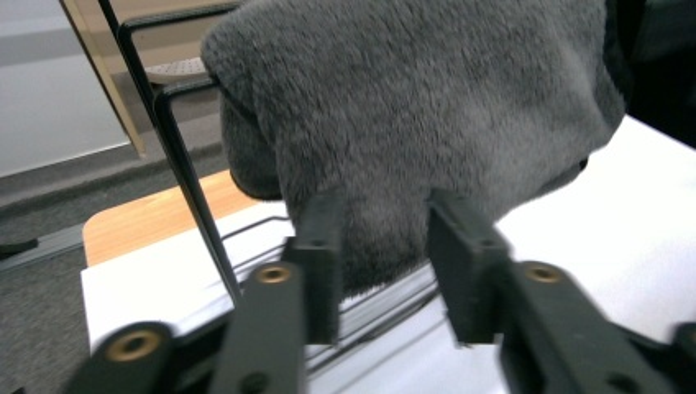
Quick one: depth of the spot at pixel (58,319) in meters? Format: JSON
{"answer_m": 0.888}
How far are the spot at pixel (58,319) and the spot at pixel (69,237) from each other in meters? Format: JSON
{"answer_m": 0.277}
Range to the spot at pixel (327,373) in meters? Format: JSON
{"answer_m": 0.291}
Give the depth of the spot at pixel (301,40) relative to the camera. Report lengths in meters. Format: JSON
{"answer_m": 0.114}
